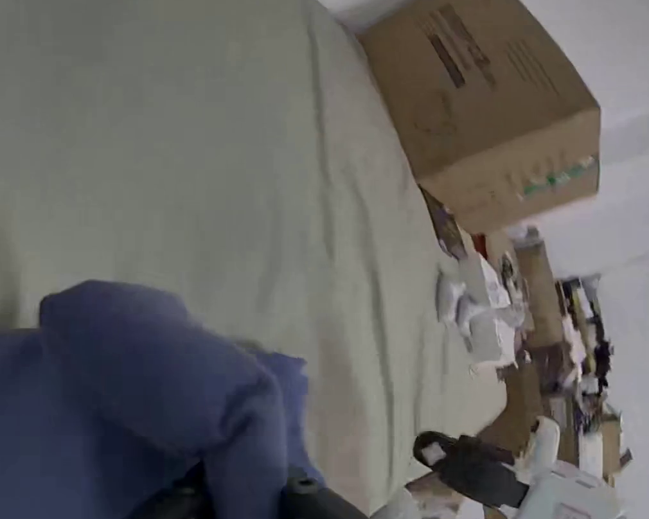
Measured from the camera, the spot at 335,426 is 362 mm away.
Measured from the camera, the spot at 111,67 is 279 mm away.
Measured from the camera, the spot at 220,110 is 379 mm away.
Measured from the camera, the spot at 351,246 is 501 mm away.
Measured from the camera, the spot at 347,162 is 588 mm away.
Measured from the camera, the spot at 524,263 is 1675 mm away.
